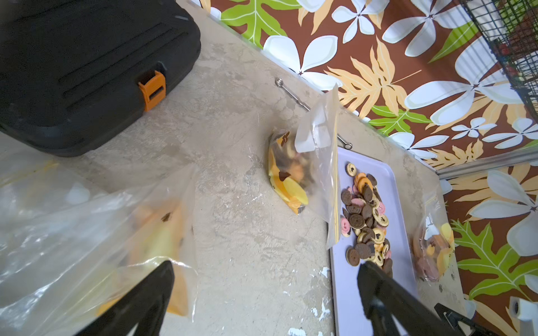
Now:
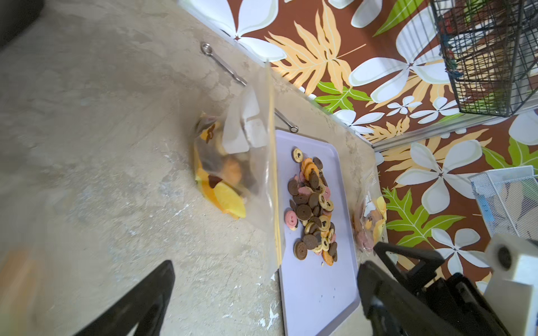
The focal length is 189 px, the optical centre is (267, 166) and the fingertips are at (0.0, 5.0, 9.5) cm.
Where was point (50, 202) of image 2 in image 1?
[187, 176]
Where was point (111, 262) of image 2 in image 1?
[214, 222]
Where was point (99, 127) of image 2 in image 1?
[213, 134]
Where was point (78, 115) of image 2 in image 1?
[204, 125]
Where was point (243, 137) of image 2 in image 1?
[312, 140]
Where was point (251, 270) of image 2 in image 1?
[307, 260]
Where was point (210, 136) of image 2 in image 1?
[284, 140]
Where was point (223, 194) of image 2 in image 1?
[290, 186]
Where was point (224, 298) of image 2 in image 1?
[284, 276]
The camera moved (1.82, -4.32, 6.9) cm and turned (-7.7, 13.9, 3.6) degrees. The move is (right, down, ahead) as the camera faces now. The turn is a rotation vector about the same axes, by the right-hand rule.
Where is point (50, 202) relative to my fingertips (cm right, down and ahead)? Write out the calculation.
Same point in image 1: (187, 176)
Lens distortion: small
Without the rotation = (187, 176) rotated by (7.7, -13.9, -3.6) degrees = (125, 157)
Disparity in x = 125 - 50 = 75 px
Pixels from centre = 125 - 267 = -142 px
Depth = (focal length * move right - pixels from centre * move ahead) / disparity = (189 * 1.82 - (-142) * 6.9) / 75 = (343.98 - (-979.8)) / 75 = 1323.78 / 75 = 17.7 cm
Right of the camera ≈ -20.5 cm
Down from the camera ≈ 3.2 cm
From the fingertips = (right, down, depth) - fingertips = (-20.5, 3.2, 17.7) - (0.0, 5.0, 9.5) = (-20.5, -1.8, 8.2) cm
Between the fingers? no
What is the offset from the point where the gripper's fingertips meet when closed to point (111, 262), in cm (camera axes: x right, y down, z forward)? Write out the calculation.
Same point in image 1: (214, 222)
Lens distortion: small
Without the rotation = (214, 222) rotated by (7.7, -13.9, -3.6) degrees = (166, 204)
Disparity in y = 204 - 262 = -58 px
Pixels from centre = 204 - 166 = 38 px
Depth = (focal length * move down - pixels from centre * move ahead) / disparity = (189 * (-4.32) - 38 * 6.9) / (-58) = (-816.48 - 262.2) / (-58) = -1078.68 / (-58) = 18.6 cm
Right of the camera ≈ -15.4 cm
Down from the camera ≈ 9.0 cm
From the fingertips = (right, down, depth) - fingertips = (-15.4, 9.0, 18.6) - (0.0, 5.0, 9.5) = (-15.4, 4.0, 9.1) cm
Between the fingers? no
